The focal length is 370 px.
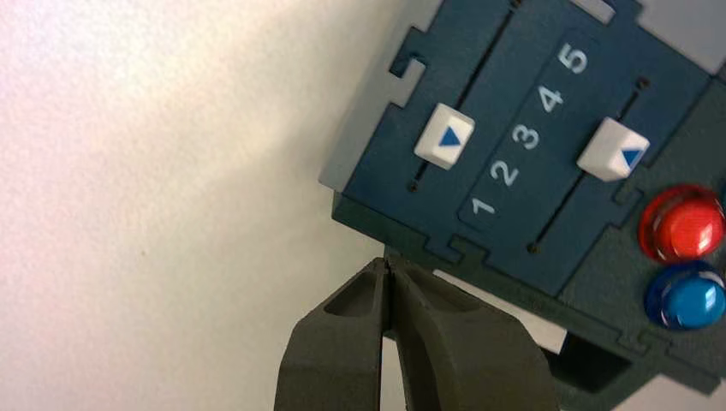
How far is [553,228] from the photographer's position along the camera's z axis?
0.140 m

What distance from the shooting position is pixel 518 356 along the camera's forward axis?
0.071m

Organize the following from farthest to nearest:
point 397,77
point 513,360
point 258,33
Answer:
point 258,33, point 397,77, point 513,360

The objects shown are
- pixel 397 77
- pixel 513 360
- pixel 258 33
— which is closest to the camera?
pixel 513 360

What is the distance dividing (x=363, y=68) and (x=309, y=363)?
17.2cm

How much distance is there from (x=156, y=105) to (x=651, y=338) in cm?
26.6

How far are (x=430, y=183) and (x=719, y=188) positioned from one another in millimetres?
108

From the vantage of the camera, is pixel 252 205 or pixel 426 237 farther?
pixel 252 205

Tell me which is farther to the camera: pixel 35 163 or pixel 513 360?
pixel 35 163

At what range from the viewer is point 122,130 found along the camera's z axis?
208 millimetres

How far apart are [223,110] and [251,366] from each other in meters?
0.172

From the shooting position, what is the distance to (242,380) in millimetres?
259

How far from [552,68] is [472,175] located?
0.145 ft

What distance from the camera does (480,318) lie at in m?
0.084

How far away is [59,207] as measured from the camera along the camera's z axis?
0.218 meters

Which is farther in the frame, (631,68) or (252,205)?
(252,205)

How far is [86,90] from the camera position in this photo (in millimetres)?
201

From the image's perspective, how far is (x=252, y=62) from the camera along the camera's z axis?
0.201 meters

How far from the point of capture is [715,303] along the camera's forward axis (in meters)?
0.139

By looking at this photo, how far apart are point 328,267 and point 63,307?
0.172 m

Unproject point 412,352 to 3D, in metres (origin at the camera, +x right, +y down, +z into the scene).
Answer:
(0.015, 0.043, 0.109)

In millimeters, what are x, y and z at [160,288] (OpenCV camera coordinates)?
(-129, 52, 236)

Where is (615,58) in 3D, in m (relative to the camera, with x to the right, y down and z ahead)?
(0.086, -0.050, 0.124)
